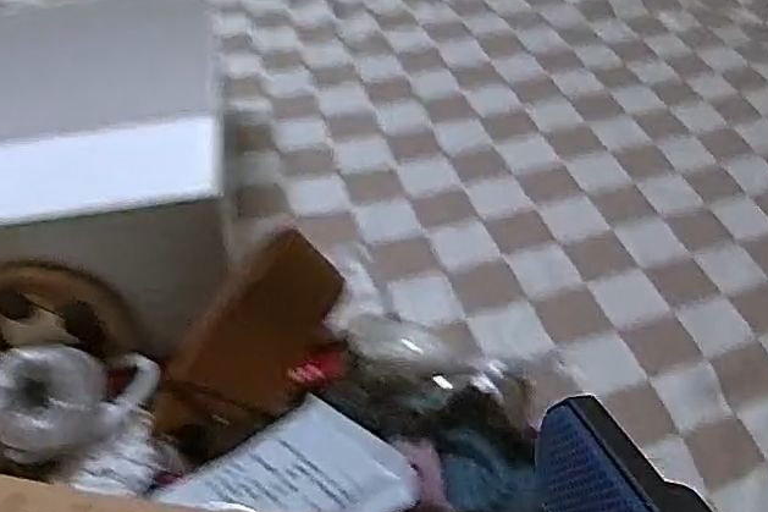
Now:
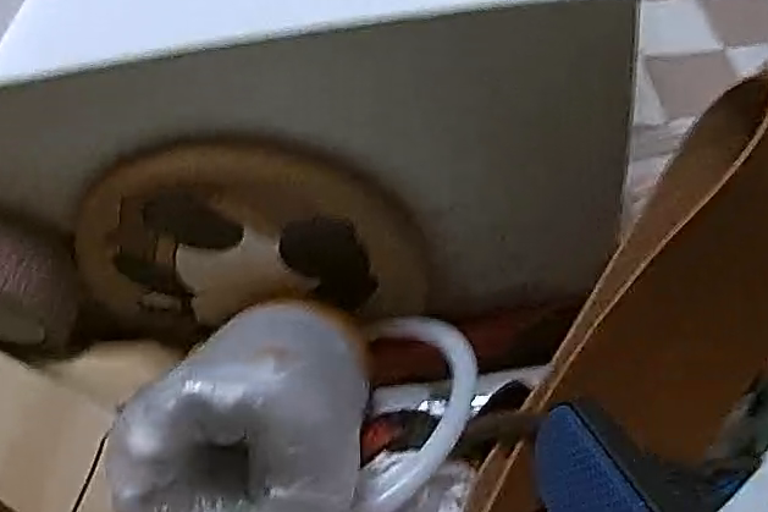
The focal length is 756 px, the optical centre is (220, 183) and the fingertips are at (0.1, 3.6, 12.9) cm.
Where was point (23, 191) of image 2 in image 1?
out of view
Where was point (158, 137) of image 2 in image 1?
out of view
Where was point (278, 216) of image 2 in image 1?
[57, 302]
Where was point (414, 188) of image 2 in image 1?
[123, 290]
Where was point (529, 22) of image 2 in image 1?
[163, 210]
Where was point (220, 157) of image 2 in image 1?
[28, 272]
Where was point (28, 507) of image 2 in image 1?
out of view
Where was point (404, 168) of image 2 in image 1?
[117, 279]
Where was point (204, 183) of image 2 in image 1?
[20, 285]
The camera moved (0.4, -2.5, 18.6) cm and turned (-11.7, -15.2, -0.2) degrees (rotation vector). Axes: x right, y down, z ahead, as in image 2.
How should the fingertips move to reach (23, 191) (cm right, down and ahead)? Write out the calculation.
In image 1: out of view, so can't triangulate
Depth by eye ≈ 19.2 cm
Right of the camera = (x − centre x) × depth / focal length = (23 − 220) × 19.2 / 756 = -5.0 cm
Down from the camera = (y − centre y) × depth / focal length = (191 − 183) × 19.2 / 756 = 0.2 cm
Offset = (right, down, depth) − fingertips = (-5.0, 0.2, 19.2) − (0.1, 3.6, 12.9) = (-5.1, -3.4, 6.3) cm
If I closed now, would that point be between the fingertips? no
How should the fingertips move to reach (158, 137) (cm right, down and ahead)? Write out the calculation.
In image 1: out of view, so can't triangulate
Depth by eye ≈ 16.9 cm
Right of the camera = (x − centre x) × depth / focal length = (158 − 220) × 16.9 / 756 = -1.4 cm
Down from the camera = (y − centre y) × depth / focal length = (137 − 183) × 16.9 / 756 = -1.0 cm
Offset = (right, down, depth) − fingertips = (-1.4, -1.0, 16.9) − (0.1, 3.6, 12.9) = (-1.5, -4.6, 4.0) cm
If I closed now, would that point be between the fingertips? no
